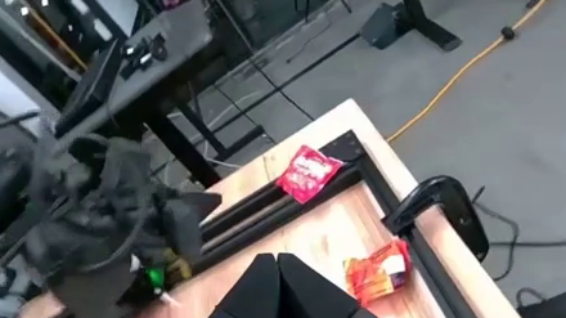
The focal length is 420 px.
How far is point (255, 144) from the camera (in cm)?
245.6
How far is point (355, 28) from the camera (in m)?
2.79
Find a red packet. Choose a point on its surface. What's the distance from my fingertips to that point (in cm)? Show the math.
Where the fingertips would meet: at (281, 270), depth ≈ 10.9 cm
Red packet: at (308, 174), depth ≈ 53.8 cm
Forward = object depth - fingertip depth = 53.8 - 10.9 = 42.9 cm
Right of the fingertips ≈ 7.6 cm
Down from the fingertips ≈ -5.1 cm
Distance = √(forward² + right² + down²) = √(42.9² + 7.6² + (-5.1)²) = 43.9 cm
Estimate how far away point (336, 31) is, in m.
2.94
